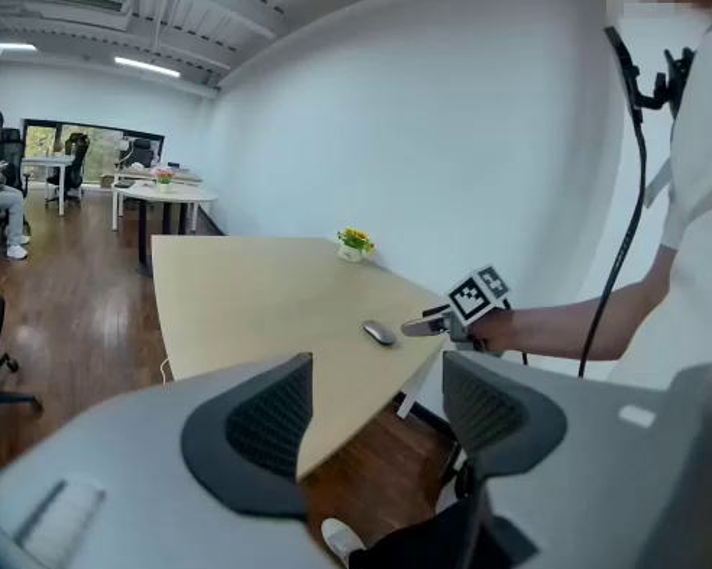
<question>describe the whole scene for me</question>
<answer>It's an office-like room with white walls, a dark wood floor and several tables and chairs. In front of the gripper is a light wood table with a few small items on it, and a person in a white top is reaching in from the right. Someone else is seated at the far left, and there are windows at the back.</answer>
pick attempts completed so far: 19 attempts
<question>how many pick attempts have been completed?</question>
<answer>19 attempts</answer>
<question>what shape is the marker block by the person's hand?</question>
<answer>It's shaped like a cube.</answer>
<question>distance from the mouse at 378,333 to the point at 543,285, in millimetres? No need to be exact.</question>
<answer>733</answer>
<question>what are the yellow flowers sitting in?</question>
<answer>a small white pot</answer>
